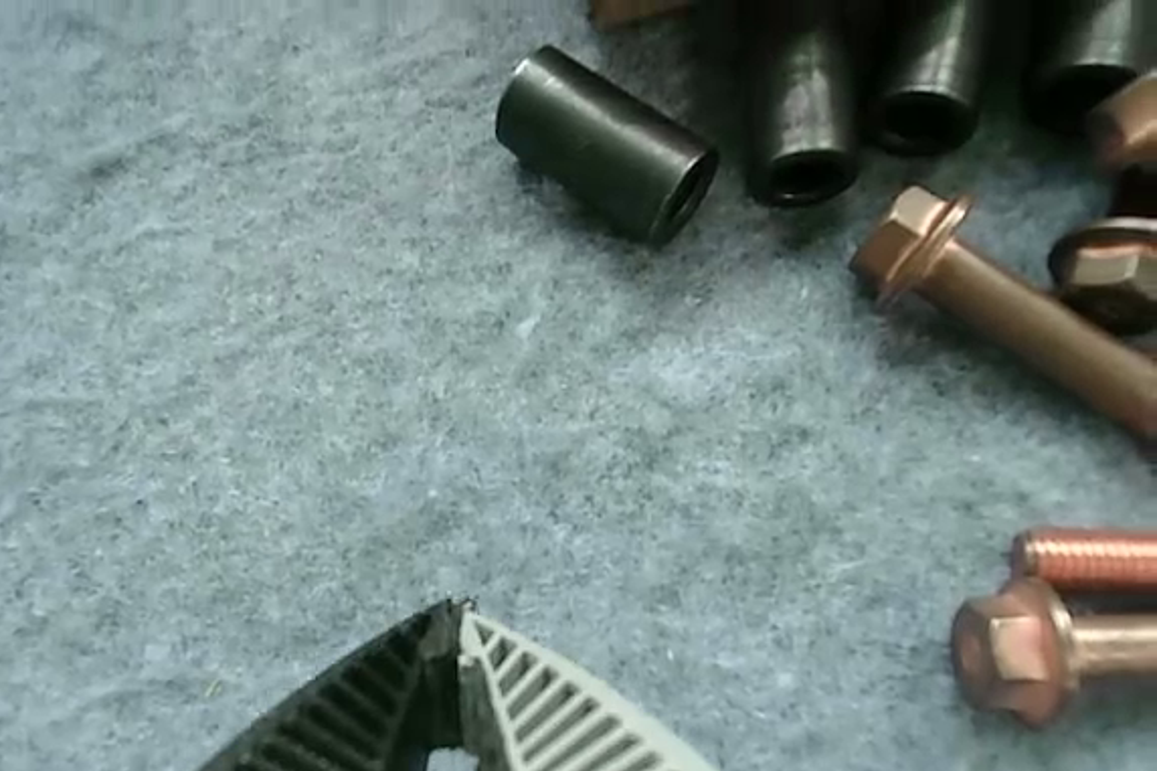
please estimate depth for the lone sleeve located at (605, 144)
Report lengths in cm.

14.5 centimetres

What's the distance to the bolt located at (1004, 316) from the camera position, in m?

0.136 metres

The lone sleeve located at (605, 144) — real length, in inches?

1.5 inches

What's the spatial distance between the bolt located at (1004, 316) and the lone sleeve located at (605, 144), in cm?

6.6 centimetres

